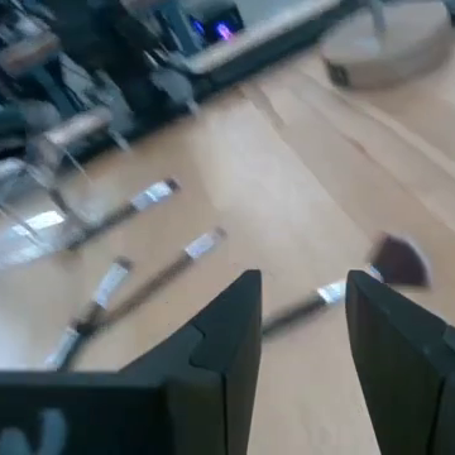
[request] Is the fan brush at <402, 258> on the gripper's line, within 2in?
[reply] Nope.
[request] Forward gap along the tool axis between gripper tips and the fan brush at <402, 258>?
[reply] 6.0in.
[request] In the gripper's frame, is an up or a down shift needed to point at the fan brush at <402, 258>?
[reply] Down.
